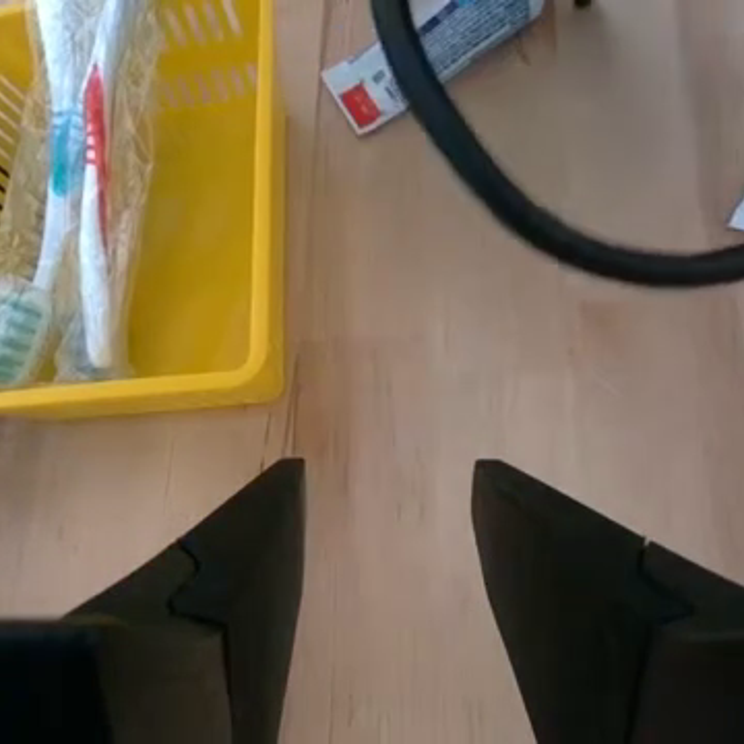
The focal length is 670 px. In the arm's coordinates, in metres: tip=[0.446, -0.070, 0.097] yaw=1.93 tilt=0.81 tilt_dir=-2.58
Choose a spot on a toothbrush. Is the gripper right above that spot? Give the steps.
Toothbrush: at (17, 319)
Spot straight below the gripper: (436, 583)
Gap right in the image ≈ -0.123 m
Gap up in the image ≈ 0.077 m
Image right, in the arm's axes = (cos(yaw), sin(yaw)) = (cos(1.93), sin(1.93)) = (-0.352, 0.936)
Image up, in the arm's axes = (-sin(yaw), cos(yaw)) = (-0.936, -0.352)
Move = gap right × image right + gap up × image up = -0.123 × (-0.352, 0.936) + 0.077 × (-0.936, -0.352) = (-0.029, -0.142) m
Target = tip + move = (0.446, -0.070) + (-0.029, -0.142) = (0.417, -0.212) m
Length of the move = √((-0.029)² + (-0.142)²) = 0.145 m
Lined up (within 0.02 m)? 0.145 ≥ 0.02, so no
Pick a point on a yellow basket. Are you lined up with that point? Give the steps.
Yellow basket: at (209, 286)
Spot straight below the gripper: (436, 583)
Gap right in the image ≈ -0.075 m
Gap up in the image ≈ 0.105 m
Image right, in the arm's axes = (cos(yaw), sin(yaw)) = (cos(1.93), sin(1.93)) = (-0.352, 0.936)
Image up, in the arm's axes = (-sin(yaw), cos(yaw)) = (-0.936, -0.352)
Move = gap right × image right + gap up × image up = -0.075 × (-0.352, 0.936) + 0.105 × (-0.936, -0.352) = (-0.072, -0.107) m
Target = tip + move = (0.446, -0.070) + (-0.072, -0.107) = (0.374, -0.177) m
Length of the move = √((-0.072)² + (-0.107)²) = 0.129 m
Lined up (within 0.02 m)? 0.129 ≥ 0.02, so no
